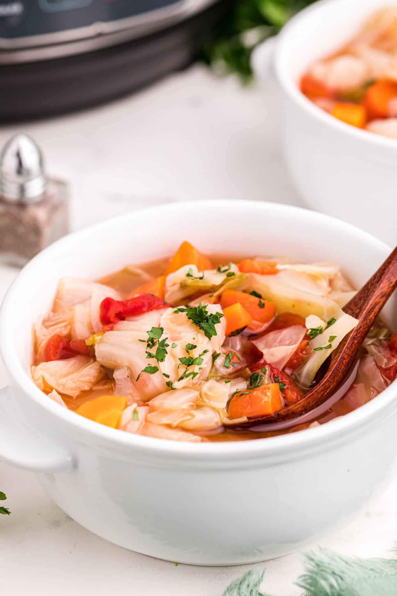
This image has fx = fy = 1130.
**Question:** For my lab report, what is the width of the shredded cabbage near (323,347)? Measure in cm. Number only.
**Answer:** 1.2

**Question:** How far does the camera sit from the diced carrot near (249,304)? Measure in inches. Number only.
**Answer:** 15.0

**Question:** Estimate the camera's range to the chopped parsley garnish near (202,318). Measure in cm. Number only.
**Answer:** 35.9

